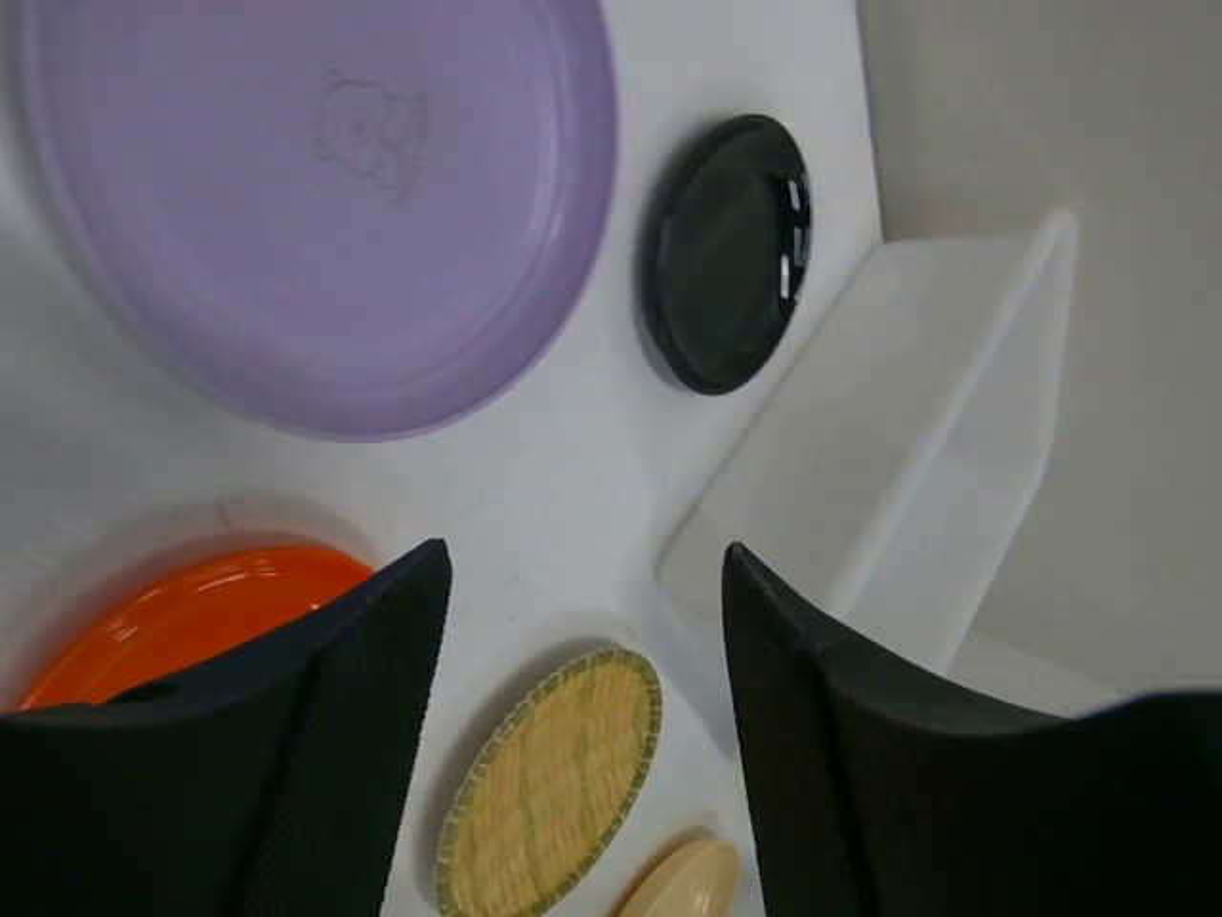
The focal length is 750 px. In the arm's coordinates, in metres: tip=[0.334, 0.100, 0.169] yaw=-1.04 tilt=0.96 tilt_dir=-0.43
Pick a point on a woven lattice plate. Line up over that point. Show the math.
Woven lattice plate: pixel (548, 791)
Going straight down, the gripper lands at: (259, 406)
Gap right in the image ≈ 0.136 m
Gap up in the image ≈ -0.277 m
Image right, in the arm's axes = (cos(yaw), sin(yaw)) = (cos(-1.04), sin(-1.04)) = (0.506, -0.862)
Image up, in the arm's axes = (-sin(yaw), cos(yaw)) = (0.862, 0.506)
Move = gap right × image right + gap up × image up = 0.136 × (0.506, -0.862) + (-0.277) × (0.862, 0.506) = (-0.170, -0.257) m
New position = tip + move = (0.334, 0.100) + (-0.170, -0.257) = (0.164, -0.157) m
Length of the move = √((-0.170)² + (-0.257)²) = 0.308 m
Lined up to begin with (within 0.02 m)? 0.308 ≥ 0.02, so no
